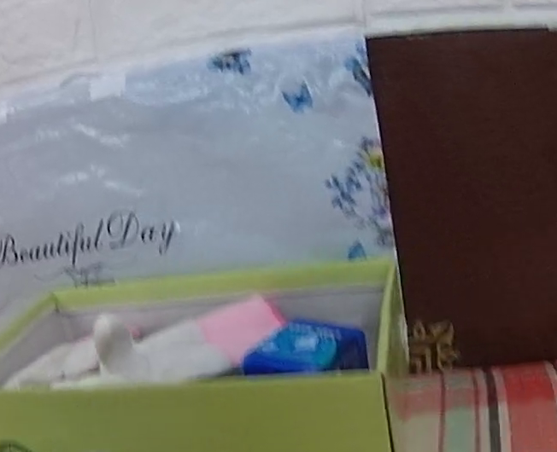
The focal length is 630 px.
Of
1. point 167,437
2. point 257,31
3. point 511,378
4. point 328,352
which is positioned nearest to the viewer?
point 167,437

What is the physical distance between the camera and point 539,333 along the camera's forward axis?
1.415ft

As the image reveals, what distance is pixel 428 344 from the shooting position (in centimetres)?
45.1

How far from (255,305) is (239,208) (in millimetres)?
72

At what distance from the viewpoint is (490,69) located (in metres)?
0.397

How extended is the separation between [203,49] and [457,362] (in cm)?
29.5

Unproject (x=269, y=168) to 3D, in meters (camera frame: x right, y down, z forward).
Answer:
(-0.006, -0.040, 0.439)

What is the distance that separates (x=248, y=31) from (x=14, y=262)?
0.263 meters

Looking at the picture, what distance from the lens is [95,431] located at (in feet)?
1.076

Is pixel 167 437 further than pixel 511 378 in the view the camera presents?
No

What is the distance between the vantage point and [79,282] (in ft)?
1.607

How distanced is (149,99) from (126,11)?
0.077 metres

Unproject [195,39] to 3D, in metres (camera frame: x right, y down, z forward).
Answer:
(-0.061, -0.137, 0.451)

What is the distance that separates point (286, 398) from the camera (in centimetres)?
29.5

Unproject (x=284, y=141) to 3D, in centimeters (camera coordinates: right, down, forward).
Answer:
(0.4, -5.8, 43.3)

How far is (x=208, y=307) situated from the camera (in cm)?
46.4

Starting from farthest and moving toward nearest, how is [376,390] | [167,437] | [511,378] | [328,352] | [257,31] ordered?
1. [257,31]
2. [511,378]
3. [328,352]
4. [167,437]
5. [376,390]

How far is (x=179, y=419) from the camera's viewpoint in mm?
312

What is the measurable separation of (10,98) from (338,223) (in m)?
0.285

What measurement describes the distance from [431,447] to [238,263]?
7.49 inches

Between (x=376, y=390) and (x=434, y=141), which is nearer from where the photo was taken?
(x=376, y=390)

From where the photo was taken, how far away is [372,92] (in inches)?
16.36

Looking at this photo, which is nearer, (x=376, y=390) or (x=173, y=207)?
(x=376, y=390)
